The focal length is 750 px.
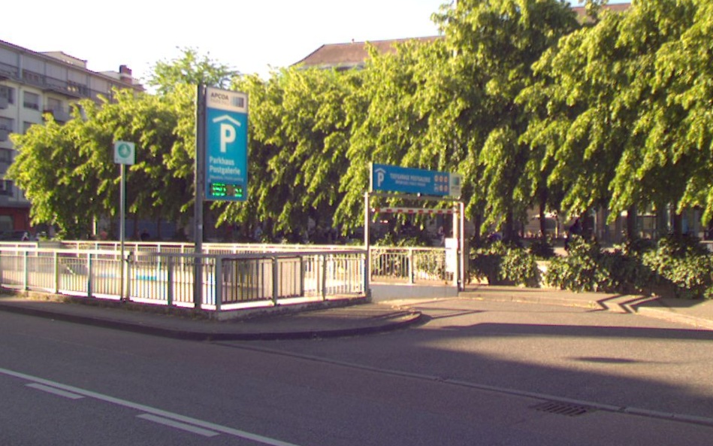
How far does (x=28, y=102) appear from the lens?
71490 mm

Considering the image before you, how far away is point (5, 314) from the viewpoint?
49.7 feet

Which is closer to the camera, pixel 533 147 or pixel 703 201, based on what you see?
pixel 703 201

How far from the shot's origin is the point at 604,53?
16707 millimetres

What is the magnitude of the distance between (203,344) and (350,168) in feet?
46.7

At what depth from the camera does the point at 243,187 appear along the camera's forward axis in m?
14.0

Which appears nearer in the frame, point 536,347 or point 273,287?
point 536,347

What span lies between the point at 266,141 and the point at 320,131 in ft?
7.59

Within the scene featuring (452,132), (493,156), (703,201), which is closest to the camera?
(703,201)

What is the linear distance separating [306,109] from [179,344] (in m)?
18.5

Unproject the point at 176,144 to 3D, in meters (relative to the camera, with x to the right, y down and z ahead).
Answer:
(-7.53, -3.22, 31.26)

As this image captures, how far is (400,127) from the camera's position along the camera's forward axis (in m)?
21.5

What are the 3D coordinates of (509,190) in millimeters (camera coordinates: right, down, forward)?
(3891, -804, 19014)

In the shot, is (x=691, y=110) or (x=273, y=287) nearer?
(x=273, y=287)

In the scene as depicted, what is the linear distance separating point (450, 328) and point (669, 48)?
7420 millimetres

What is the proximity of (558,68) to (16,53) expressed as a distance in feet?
212

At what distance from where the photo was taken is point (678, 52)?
14.4 metres

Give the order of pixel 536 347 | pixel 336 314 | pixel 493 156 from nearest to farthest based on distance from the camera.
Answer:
pixel 536 347
pixel 336 314
pixel 493 156

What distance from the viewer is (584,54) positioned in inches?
660

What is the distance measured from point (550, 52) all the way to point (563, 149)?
8.88 feet

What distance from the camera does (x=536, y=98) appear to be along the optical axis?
1746 centimetres

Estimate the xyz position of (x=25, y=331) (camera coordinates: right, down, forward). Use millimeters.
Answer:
(-5440, 1733, 12294)

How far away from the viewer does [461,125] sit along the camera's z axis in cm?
1894
